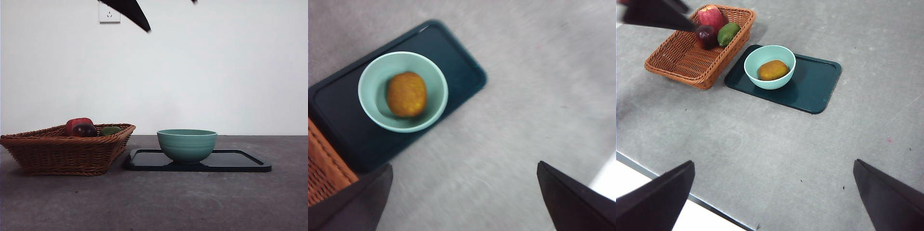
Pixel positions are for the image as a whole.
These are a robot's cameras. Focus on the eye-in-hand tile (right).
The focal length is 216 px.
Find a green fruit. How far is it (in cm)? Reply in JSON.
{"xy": [727, 33], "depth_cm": 58.0}
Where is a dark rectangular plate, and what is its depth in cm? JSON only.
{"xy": [813, 88], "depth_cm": 51.2}
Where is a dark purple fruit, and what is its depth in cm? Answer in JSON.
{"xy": [706, 35], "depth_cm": 58.5}
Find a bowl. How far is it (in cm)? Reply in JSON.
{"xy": [756, 57], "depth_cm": 53.3}
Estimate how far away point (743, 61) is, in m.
0.596
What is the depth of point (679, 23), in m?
0.253
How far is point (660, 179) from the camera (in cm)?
9.7
